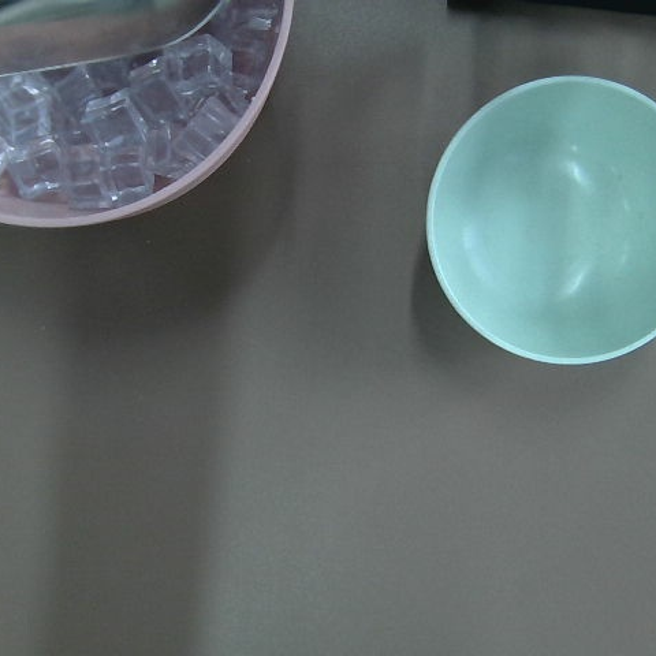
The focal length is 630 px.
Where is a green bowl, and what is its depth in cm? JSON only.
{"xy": [571, 198], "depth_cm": 34.5}
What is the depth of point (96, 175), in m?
0.301
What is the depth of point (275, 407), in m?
0.355
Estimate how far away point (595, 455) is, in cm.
35.5
